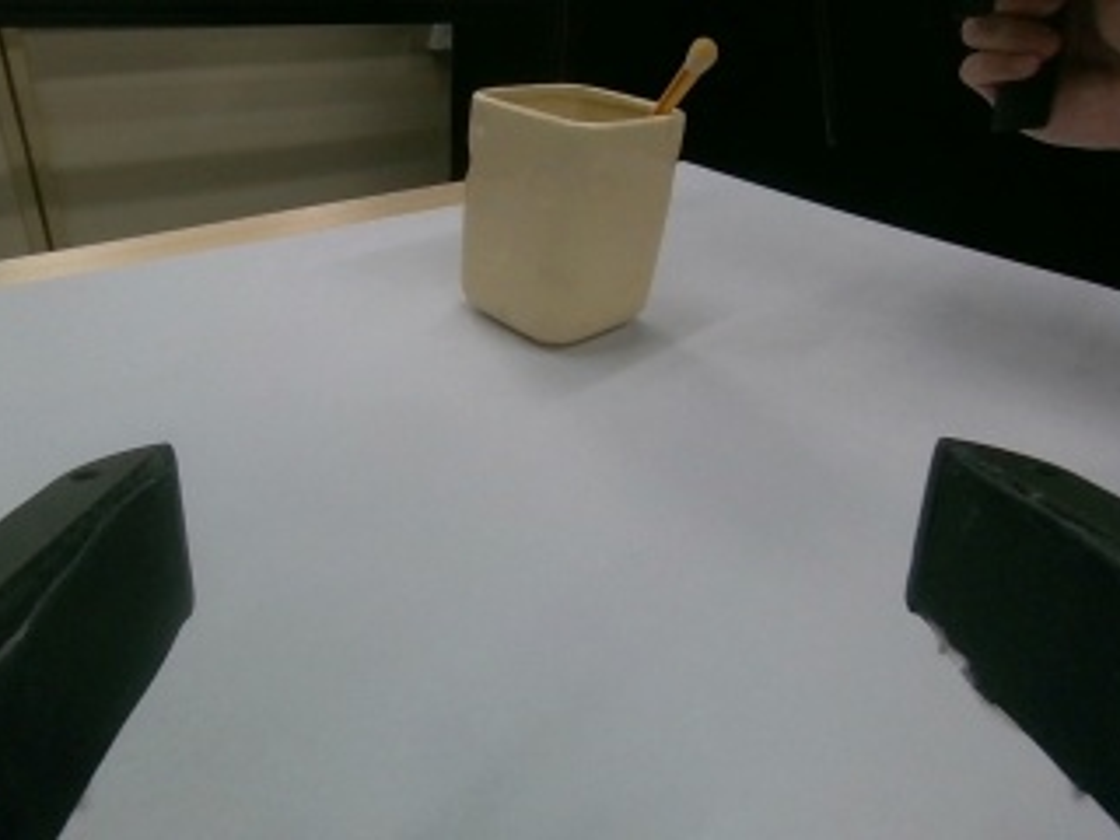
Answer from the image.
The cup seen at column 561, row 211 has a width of 0.095 metres.
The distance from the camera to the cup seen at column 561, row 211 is 0.337 metres.
